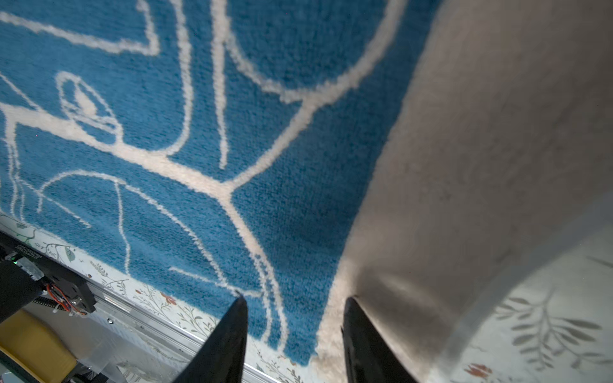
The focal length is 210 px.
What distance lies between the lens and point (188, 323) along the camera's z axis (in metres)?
0.23

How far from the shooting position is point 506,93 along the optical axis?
56mm

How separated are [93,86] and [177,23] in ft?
0.16

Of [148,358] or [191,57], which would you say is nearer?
[191,57]

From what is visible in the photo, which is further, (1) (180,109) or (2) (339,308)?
(2) (339,308)

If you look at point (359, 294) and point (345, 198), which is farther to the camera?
point (359, 294)

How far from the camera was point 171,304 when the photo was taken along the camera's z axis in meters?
0.22

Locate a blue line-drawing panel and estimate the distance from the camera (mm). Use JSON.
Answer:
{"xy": [199, 132], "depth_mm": 81}

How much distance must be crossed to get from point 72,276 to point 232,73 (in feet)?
1.22

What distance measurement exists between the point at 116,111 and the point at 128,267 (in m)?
0.13

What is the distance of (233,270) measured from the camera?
0.421 ft

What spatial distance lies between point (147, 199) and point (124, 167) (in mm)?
19

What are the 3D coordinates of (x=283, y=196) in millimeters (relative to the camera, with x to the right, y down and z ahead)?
(-5, 4, 88)

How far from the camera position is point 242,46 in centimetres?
6.2

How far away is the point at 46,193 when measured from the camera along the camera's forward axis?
0.14 metres

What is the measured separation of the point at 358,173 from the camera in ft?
0.25

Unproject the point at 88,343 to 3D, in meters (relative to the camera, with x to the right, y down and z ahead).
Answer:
(-0.437, 0.311, 0.453)

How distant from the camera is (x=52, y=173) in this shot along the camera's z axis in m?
0.13
